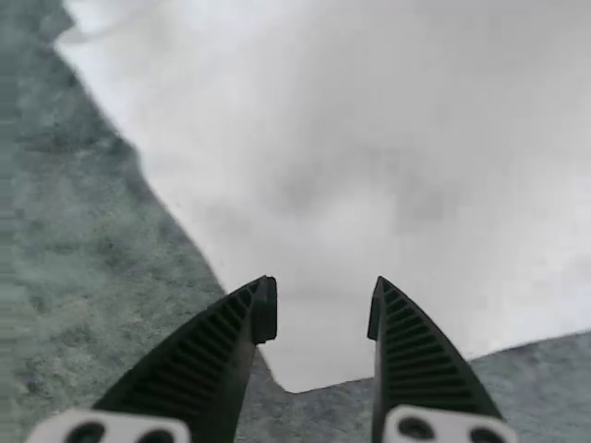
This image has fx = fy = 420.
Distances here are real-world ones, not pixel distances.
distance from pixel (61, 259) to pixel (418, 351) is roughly 13.8 cm
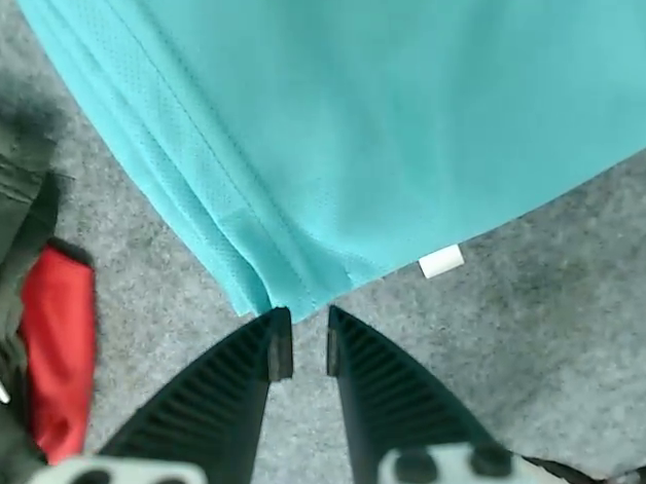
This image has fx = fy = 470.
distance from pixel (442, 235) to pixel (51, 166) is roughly 11.9 cm
